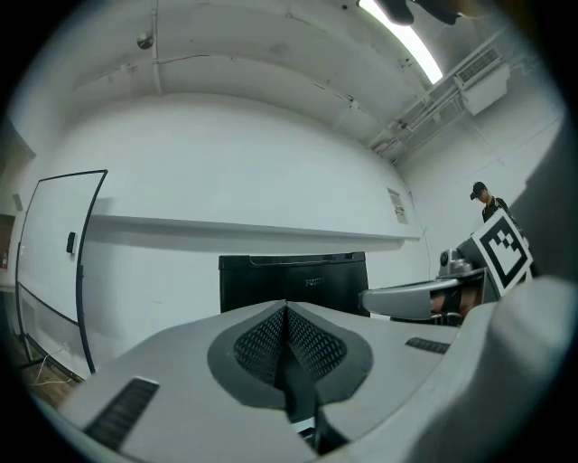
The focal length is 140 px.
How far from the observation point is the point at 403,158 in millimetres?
2075

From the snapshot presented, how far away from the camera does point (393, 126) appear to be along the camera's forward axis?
1.43 metres

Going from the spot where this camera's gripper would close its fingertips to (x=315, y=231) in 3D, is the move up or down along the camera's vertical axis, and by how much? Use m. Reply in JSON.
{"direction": "up", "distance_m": 0.060}

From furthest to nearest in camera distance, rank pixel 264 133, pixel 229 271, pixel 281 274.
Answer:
1. pixel 264 133
2. pixel 281 274
3. pixel 229 271

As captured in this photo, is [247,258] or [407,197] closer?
[247,258]

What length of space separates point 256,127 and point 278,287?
1.35 meters

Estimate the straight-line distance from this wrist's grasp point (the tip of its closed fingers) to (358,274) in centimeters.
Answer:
30.8

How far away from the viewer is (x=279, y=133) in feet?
3.73

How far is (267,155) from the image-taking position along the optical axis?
99.4cm

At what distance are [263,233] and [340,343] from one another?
0.91 meters

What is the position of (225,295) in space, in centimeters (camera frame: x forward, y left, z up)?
(23.1, 12.3, -12.0)

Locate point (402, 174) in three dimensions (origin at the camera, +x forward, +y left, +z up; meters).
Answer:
(2.179, -2.267, 1.173)

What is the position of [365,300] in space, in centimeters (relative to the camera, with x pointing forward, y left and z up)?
(12.9, -8.2, -7.5)

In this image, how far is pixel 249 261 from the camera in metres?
0.26

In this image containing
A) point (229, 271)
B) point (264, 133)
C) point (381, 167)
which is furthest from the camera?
point (381, 167)

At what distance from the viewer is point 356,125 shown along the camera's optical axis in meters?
1.56

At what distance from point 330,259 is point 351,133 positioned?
2.24m

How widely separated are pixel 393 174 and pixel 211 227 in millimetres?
2842

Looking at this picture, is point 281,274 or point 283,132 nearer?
point 281,274

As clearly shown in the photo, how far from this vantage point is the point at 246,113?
1.07 meters

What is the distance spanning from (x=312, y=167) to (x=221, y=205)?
2.727 ft

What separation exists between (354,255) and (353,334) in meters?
0.34

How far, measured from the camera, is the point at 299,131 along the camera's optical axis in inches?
49.81

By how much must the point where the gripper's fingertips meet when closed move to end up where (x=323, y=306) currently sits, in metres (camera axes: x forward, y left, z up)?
(0.177, -0.069, -0.117)

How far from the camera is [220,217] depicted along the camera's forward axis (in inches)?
28.91

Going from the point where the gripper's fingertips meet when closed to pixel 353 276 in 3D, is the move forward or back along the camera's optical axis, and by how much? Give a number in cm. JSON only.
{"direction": "forward", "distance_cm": 23.2}

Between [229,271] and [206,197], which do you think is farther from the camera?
[206,197]
